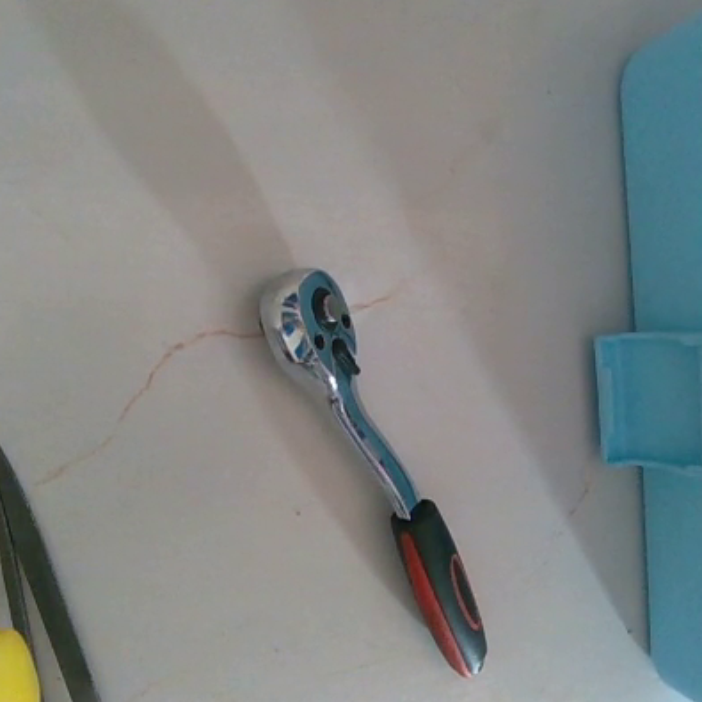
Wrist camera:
How much more must the gripper move forward for its fingers to be level with the red-and-black grip near <439, 590>? (Unit: cm)
Answer:
10.6
Left or right of the claw is the red-and-black grip near <439, 590>?
Answer:
right
